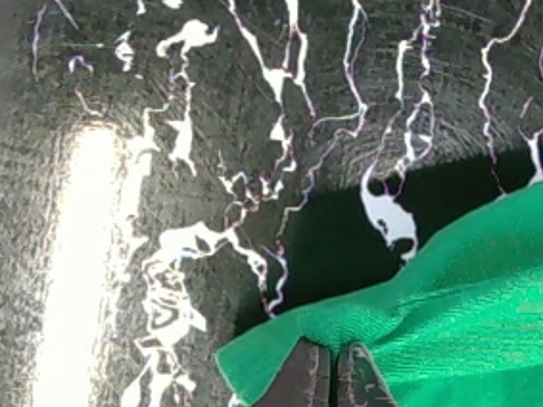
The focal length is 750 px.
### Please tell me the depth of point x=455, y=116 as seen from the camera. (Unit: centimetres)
29.7 cm

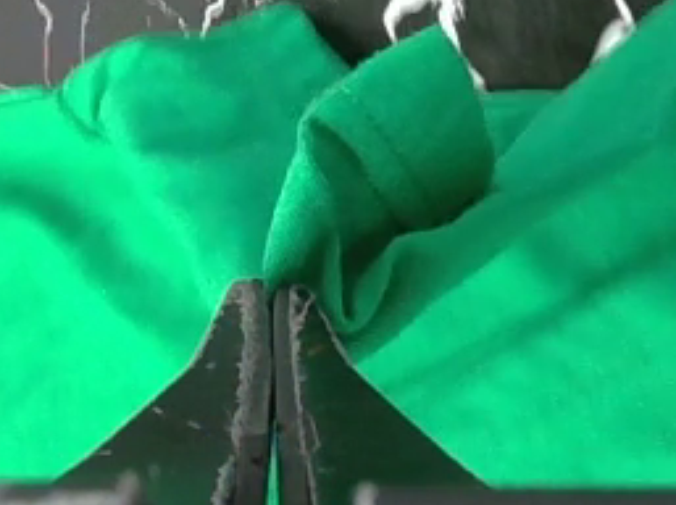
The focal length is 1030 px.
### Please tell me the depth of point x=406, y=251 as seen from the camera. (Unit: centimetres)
18.4 cm

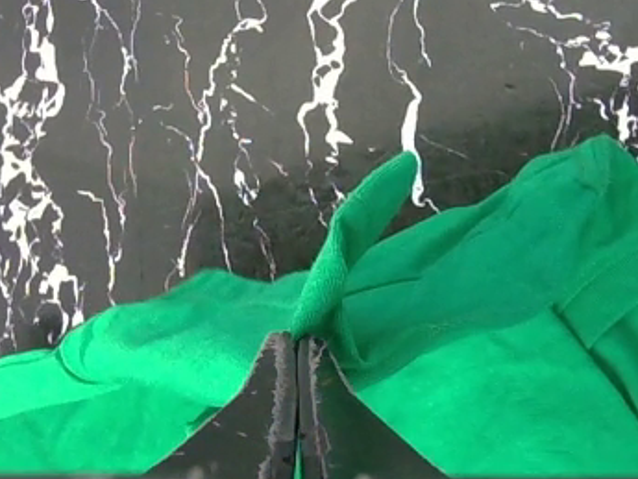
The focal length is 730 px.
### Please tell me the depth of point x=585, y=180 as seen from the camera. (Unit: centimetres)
28.0 cm

